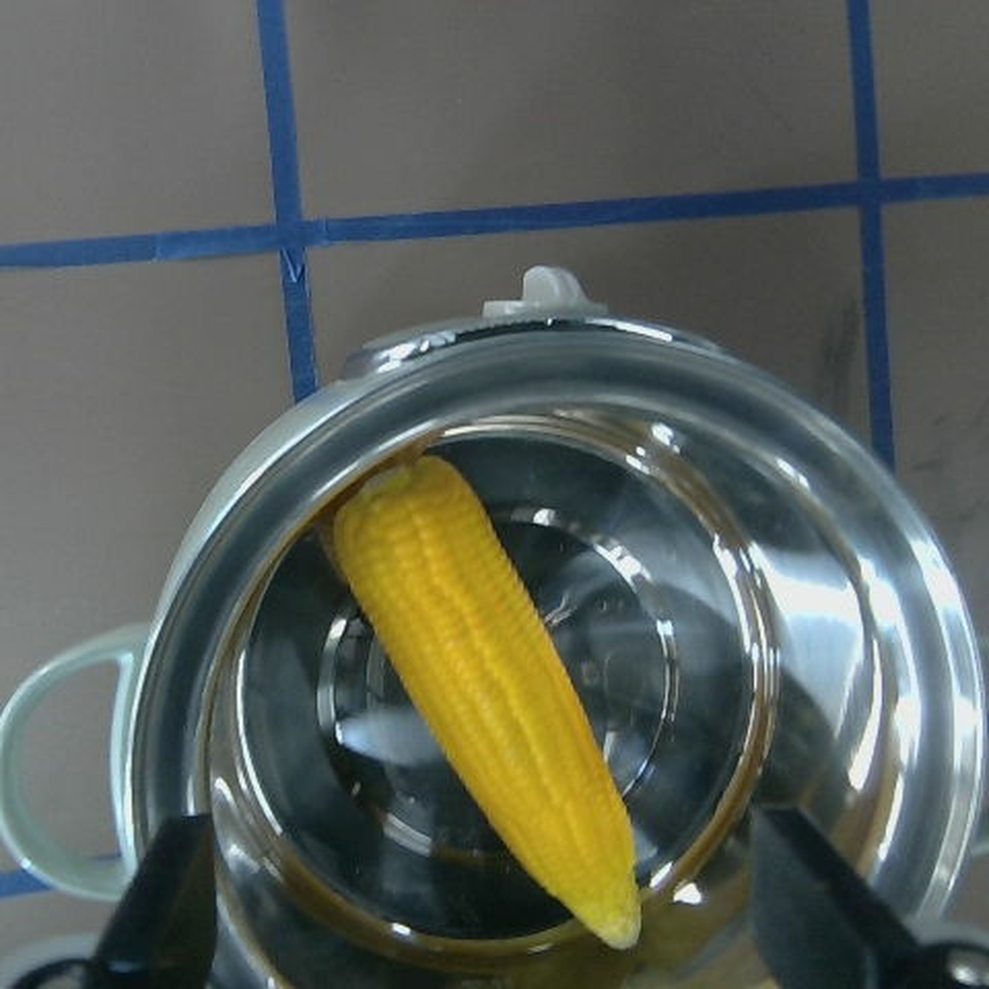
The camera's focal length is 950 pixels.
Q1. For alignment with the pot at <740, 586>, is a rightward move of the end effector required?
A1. Yes.

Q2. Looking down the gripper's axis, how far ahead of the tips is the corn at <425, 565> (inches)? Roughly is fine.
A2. 5 in.

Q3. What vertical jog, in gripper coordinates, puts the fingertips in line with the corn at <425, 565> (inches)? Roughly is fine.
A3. Up: 1 in.

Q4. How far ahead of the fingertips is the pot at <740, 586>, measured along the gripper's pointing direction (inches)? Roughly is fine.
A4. 6 in.

